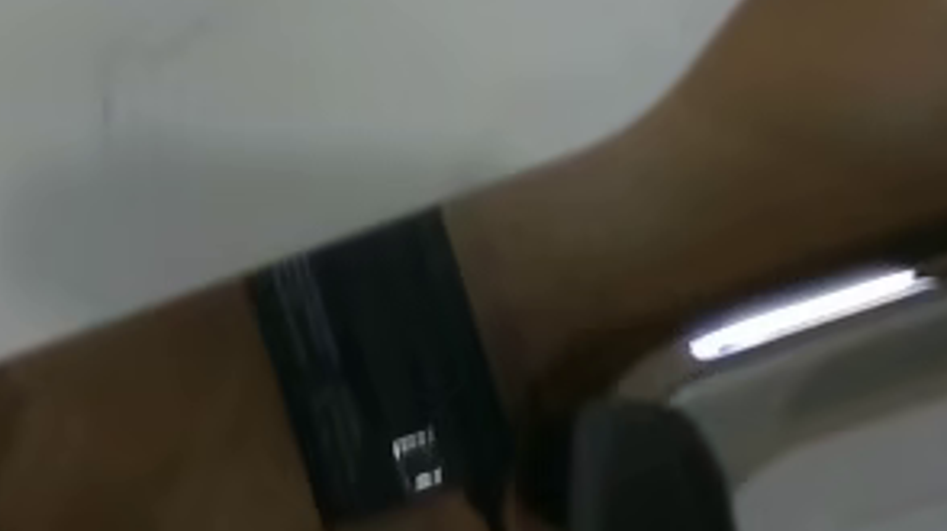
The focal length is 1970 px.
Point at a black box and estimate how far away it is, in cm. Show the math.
Location: (381, 362)
Endpoints: (286, 415), (486, 351)
Span in the image = sqrt((486 - 286)^2 + (415 - 351)^2) = 210 px
Real span ≈ 15.5 cm
Distance = focal length * real span / span in the image = 1970 * 15.5 / 210 = 145.4 cm
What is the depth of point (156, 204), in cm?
37.3
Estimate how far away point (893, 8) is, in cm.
140.8
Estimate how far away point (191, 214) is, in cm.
37.3
